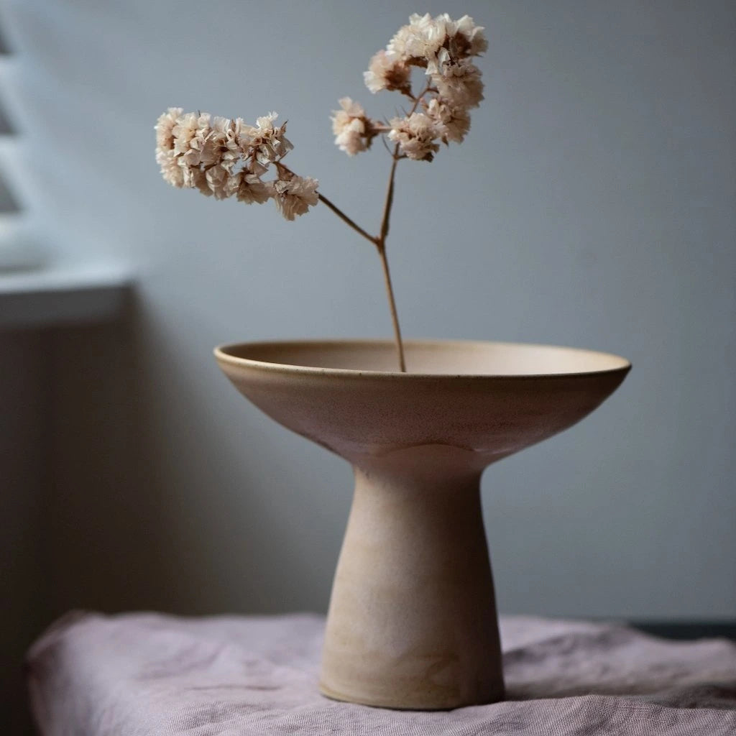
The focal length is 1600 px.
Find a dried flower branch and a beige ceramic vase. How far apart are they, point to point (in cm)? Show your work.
Dried flower branch: at (353, 131), depth ≈ 54.3 cm
Beige ceramic vase: at (418, 494), depth ≈ 53.9 cm
Offset in the image plane ≈ 12.5 cm
Depth offset = 54.3 - 53.9 = 0.4 cm
Straight-line distance = sqrt(offset in the image plane^2 + depth offset^2) = sqrt(12.5^2 + 0.4^2) = 12.5 cm
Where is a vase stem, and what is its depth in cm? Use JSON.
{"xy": [414, 586], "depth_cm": 53.5}
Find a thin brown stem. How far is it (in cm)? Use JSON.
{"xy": [384, 235], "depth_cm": 54.0}
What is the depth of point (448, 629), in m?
0.534
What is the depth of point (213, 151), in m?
0.504
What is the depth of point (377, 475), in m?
0.543
